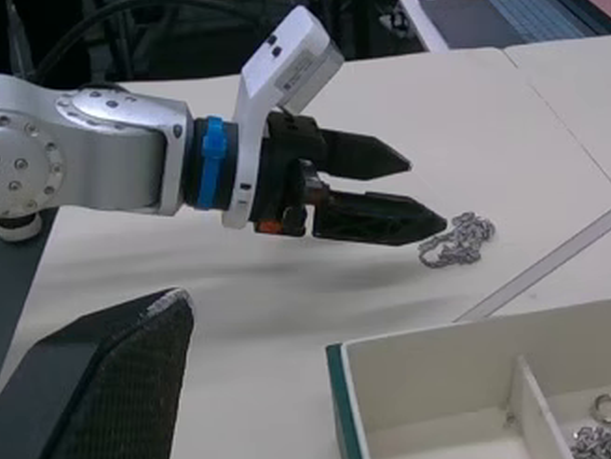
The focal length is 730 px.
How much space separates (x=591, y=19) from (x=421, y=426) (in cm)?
106.1

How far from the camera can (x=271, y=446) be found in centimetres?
33.6

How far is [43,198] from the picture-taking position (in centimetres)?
34.8

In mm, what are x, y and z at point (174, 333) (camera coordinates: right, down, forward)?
(-16, 13, 94)

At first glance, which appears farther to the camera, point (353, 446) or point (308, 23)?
point (308, 23)

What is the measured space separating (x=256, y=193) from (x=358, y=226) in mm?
56

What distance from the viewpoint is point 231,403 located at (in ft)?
1.180

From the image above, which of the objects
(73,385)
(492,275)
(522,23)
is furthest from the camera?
(522,23)

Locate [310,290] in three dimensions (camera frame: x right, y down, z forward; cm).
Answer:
(0.3, 3.6, 42.7)

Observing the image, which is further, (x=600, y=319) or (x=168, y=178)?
(x=168, y=178)

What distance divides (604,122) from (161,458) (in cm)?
56.4

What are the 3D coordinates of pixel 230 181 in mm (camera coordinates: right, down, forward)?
(-37, -23, 372)

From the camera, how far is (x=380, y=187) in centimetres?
51.7

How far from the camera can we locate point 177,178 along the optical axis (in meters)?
0.368

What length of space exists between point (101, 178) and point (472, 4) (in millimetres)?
1056

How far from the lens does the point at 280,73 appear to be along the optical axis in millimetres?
362

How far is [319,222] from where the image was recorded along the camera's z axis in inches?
14.83

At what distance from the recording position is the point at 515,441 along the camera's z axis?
1.017ft

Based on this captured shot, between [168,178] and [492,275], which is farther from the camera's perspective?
[492,275]

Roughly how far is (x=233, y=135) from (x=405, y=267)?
0.444 feet

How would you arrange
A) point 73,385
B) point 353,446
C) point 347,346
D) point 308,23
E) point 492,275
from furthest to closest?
point 492,275 > point 308,23 > point 347,346 > point 353,446 > point 73,385

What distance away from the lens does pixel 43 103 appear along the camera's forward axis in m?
0.349

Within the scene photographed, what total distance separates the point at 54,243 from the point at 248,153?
19.1cm
